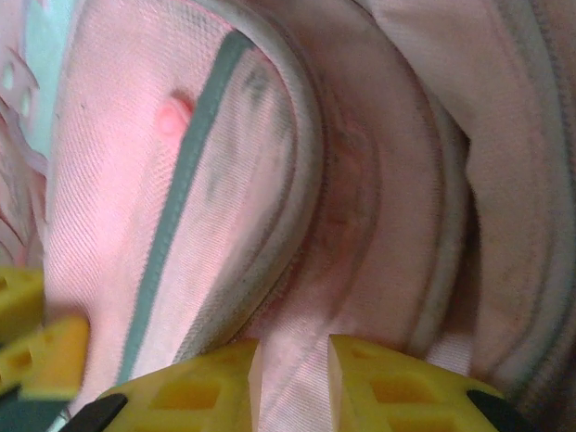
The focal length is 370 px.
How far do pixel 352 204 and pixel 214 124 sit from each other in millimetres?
42

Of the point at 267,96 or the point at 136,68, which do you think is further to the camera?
the point at 136,68

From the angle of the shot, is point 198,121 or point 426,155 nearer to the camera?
point 426,155

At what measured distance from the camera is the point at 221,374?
7.0 centimetres

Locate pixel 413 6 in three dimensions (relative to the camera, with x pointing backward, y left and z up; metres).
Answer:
(-0.074, -0.025, 0.042)

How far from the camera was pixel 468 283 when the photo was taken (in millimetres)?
82

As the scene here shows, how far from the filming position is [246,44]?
8.7 centimetres

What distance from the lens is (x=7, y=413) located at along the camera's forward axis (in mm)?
158

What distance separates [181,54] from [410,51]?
0.065 m

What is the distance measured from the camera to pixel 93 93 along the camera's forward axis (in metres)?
0.137

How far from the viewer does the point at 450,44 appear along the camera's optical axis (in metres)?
0.073

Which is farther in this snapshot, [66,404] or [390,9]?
[66,404]

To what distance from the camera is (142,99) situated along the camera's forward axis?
0.124 m

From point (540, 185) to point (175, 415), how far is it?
7.5 centimetres

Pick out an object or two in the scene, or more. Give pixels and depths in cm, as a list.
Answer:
- grey reflective strip [187, 188]: 11.1 cm

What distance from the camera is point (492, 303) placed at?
0.236 ft

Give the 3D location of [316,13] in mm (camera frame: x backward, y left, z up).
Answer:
(-90, -7, 50)
